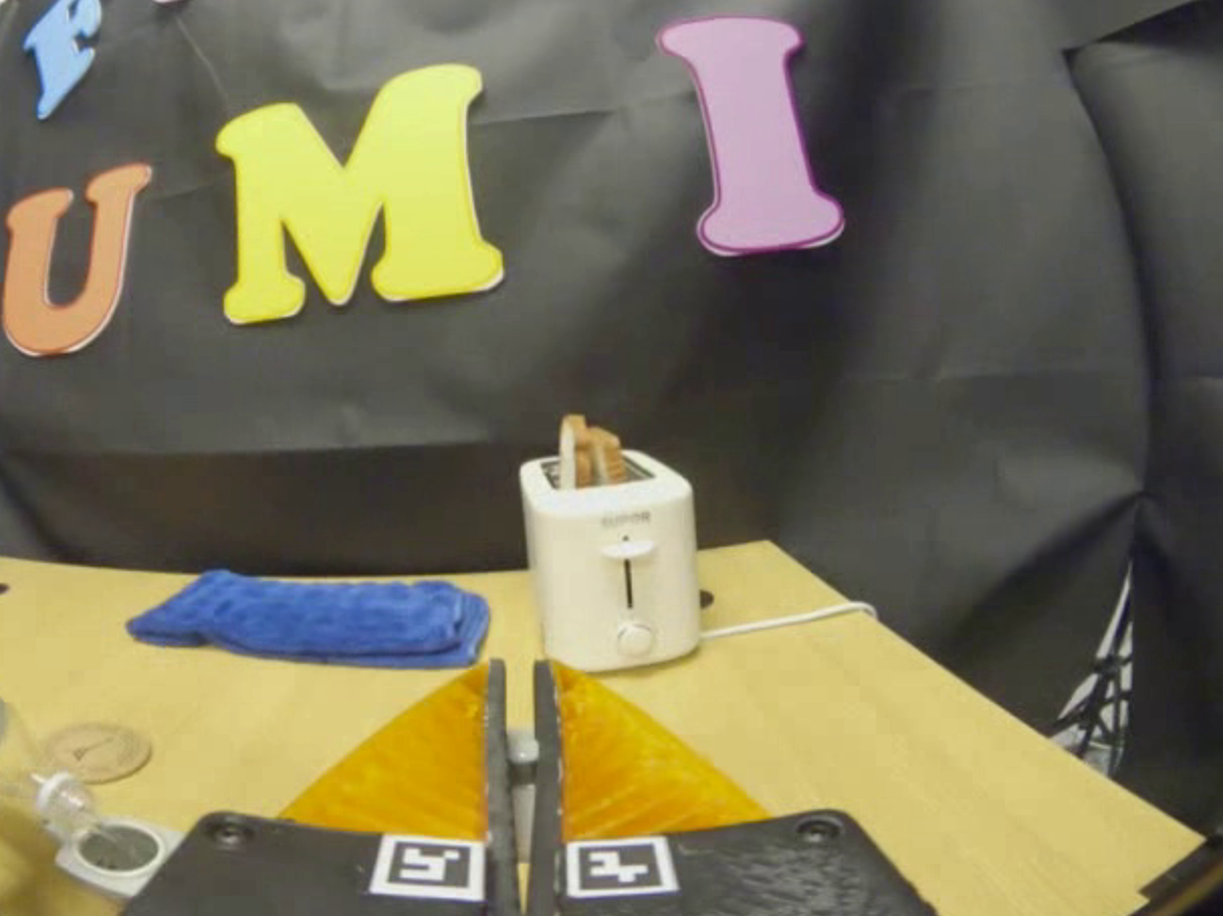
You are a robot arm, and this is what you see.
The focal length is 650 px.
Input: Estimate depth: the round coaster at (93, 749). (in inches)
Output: 12.1
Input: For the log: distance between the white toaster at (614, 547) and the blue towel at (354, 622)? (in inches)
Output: 10.5
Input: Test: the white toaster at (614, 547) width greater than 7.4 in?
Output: no
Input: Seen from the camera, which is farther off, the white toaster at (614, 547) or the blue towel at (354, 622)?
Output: blue towel
